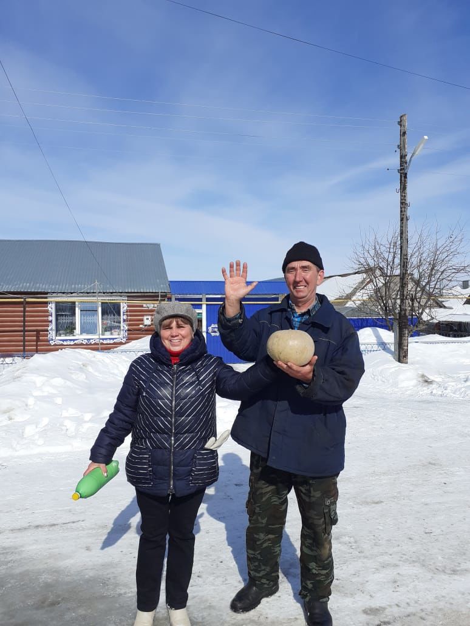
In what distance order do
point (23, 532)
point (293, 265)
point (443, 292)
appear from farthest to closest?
1. point (443, 292)
2. point (23, 532)
3. point (293, 265)

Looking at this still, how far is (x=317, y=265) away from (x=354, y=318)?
52.1 ft

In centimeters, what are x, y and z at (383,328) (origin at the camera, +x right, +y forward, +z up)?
(606, 1878, -63)

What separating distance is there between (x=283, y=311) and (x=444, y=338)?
15.3 metres

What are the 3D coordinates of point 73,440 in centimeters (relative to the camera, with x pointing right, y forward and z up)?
(-208, 590, -164)

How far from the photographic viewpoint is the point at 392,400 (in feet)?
29.5

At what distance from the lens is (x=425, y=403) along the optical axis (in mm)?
8578

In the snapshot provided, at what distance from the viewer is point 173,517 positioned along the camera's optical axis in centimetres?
255

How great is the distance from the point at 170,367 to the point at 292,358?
29.2 inches

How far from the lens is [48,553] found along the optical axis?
3303 mm

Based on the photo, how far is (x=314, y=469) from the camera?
8.45ft

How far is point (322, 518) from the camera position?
261 cm

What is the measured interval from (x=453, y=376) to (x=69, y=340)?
13.0 m

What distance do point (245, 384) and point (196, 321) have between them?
49 centimetres

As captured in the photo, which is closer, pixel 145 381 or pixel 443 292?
pixel 145 381

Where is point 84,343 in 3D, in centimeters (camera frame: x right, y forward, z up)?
(-566, 1727, -113)

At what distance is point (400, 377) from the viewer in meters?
10.9

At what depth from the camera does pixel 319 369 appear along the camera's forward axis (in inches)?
93.6

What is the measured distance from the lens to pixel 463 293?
3416cm

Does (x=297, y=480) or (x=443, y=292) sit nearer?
(x=297, y=480)

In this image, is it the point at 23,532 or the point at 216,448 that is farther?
the point at 23,532

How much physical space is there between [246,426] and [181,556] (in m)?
0.80

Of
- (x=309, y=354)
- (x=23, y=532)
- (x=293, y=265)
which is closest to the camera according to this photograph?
(x=309, y=354)
